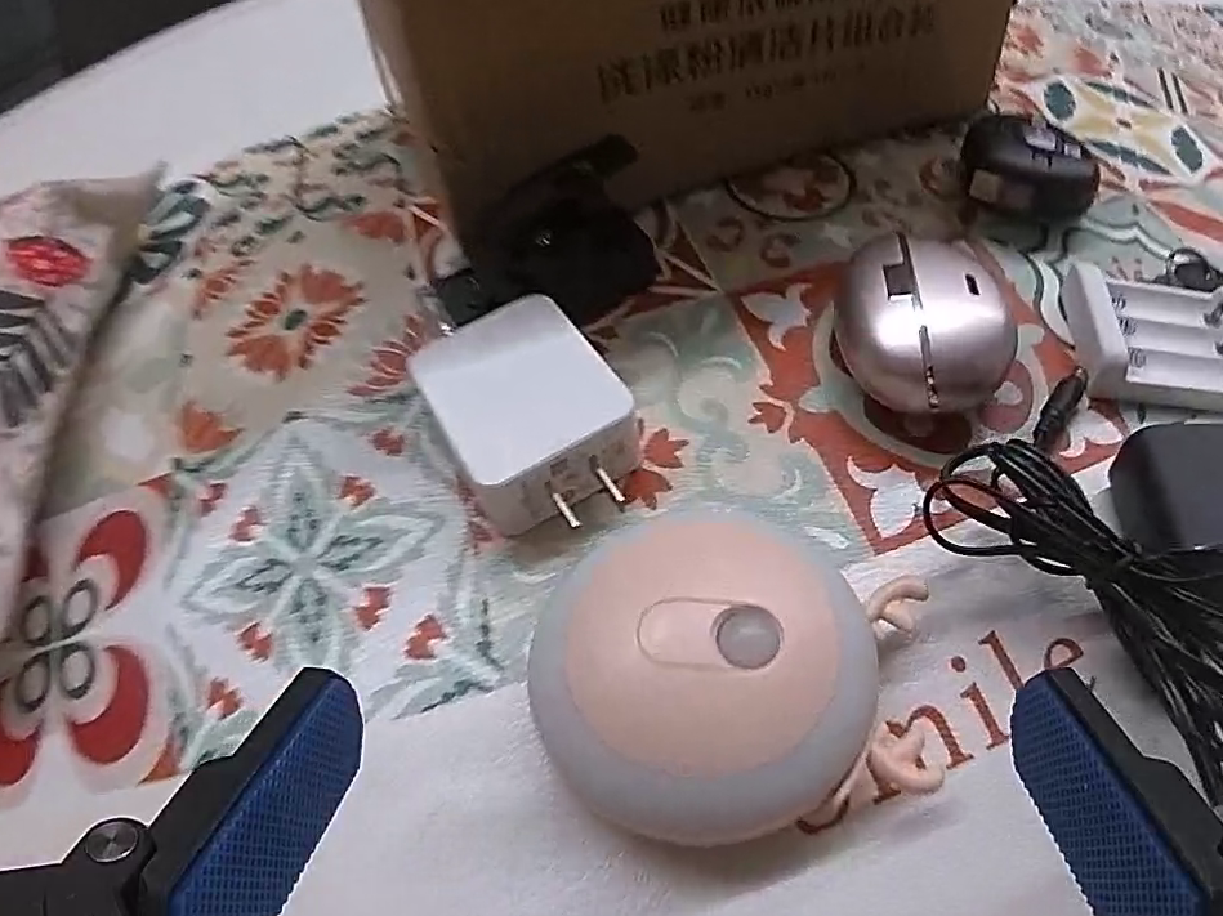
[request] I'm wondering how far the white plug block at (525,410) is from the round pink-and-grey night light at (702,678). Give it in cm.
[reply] 8.2 centimetres
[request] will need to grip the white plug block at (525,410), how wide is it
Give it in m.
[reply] 0.046 metres
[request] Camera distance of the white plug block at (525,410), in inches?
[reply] 7.4 inches
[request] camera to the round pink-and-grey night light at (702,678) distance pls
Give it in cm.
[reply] 13.7 centimetres
